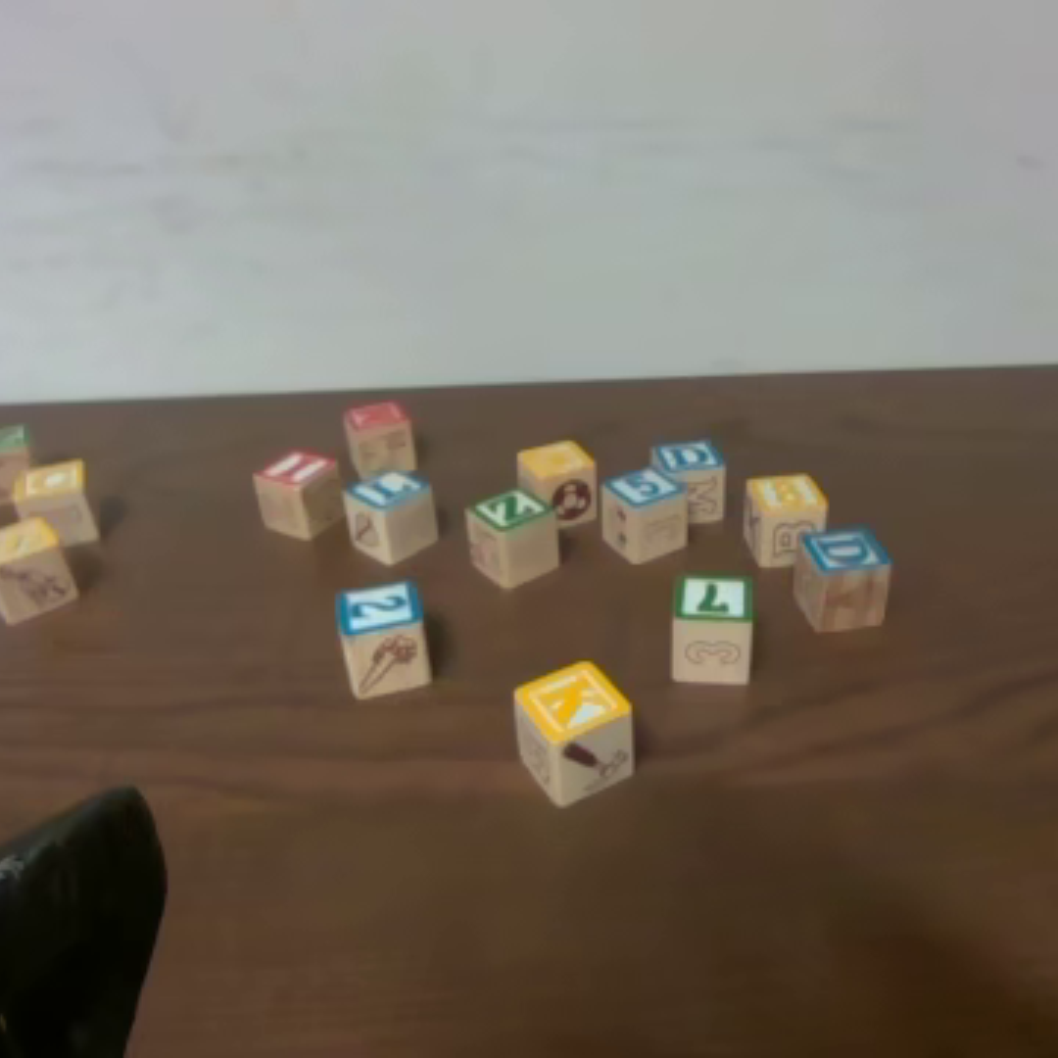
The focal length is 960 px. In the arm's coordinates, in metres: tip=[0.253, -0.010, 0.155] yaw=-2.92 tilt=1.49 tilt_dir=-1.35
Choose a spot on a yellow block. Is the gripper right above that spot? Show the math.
Yellow block: at (577, 730)
Where the gripper would land: below the image
Error right in the image ≈ -0.022 m
Error up in the image ≈ 0.165 m
Image right, in the arm's axes = (cos(yaw), sin(yaw)) = (cos(-2.92), sin(-2.92)) = (-0.976, -0.220)
Image up, in the arm's axes = (-sin(yaw), cos(yaw)) = (0.220, -0.976)
Move = error right · image right + error up · image up = -0.022 · (-0.976, -0.220) + 0.165 · (0.220, -0.976) = (0.058, -0.156) m
Goal = tip + move = (0.253, -0.010) + (0.058, -0.156) = (0.311, -0.166) m
Distance to move = √(0.058² + (-0.156)²) = 0.166 m
Lined up (within 0.02 m)? 0.166 ≥ 0.02, so no
